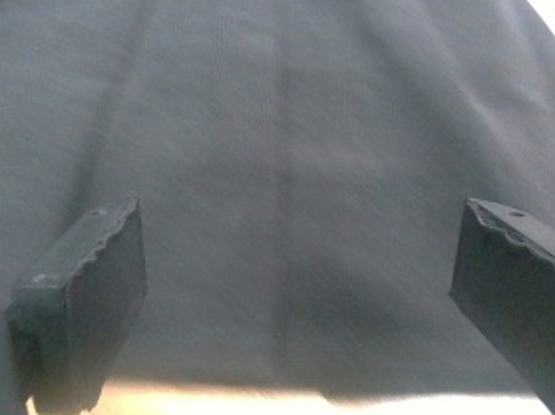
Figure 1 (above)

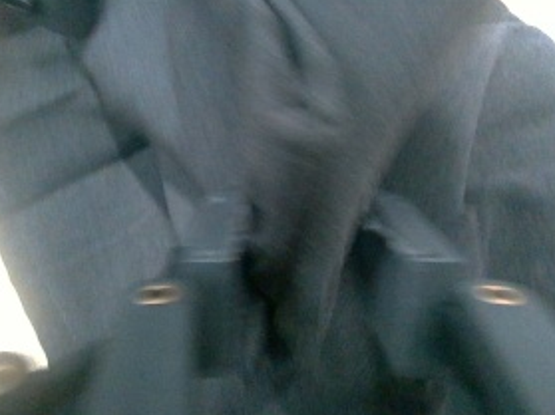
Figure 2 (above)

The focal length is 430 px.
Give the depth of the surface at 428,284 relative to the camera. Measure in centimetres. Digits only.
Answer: 7.5
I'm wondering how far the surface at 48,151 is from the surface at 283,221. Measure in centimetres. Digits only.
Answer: 13.8
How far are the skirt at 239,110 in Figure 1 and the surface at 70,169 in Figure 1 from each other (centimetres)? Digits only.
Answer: 7.8
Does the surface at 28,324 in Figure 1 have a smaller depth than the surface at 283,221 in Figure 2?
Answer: yes
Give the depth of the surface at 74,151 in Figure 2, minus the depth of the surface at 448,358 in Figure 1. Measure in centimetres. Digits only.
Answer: 2.9
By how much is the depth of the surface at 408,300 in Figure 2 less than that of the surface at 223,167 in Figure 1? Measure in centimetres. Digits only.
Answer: 10.7
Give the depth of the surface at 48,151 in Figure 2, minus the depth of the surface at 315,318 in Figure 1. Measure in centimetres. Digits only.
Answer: 2.5
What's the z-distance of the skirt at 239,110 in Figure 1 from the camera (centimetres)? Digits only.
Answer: 19.4
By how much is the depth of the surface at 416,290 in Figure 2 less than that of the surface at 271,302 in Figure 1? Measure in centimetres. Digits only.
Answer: 8.9
